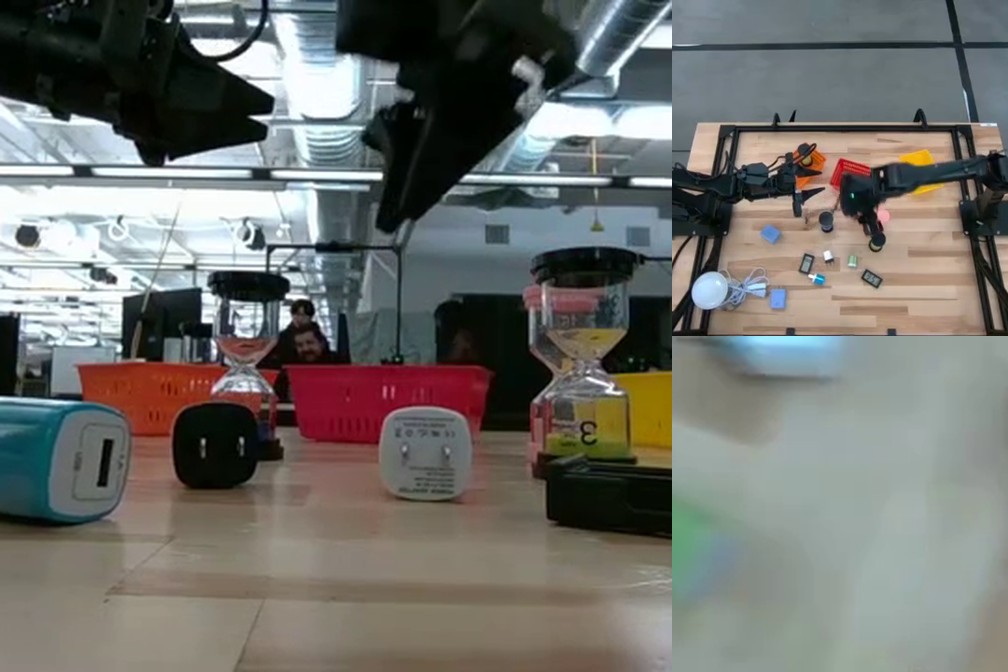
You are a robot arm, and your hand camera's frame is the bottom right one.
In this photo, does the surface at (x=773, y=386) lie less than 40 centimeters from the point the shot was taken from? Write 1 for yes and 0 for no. 1
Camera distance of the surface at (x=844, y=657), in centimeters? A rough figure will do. 24 centimeters.
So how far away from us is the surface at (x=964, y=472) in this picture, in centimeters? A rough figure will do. 24 centimeters.
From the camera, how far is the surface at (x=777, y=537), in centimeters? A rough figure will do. 25 centimeters.
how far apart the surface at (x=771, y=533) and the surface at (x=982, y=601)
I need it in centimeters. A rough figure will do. 7 centimeters.
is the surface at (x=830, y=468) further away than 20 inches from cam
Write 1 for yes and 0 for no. 0
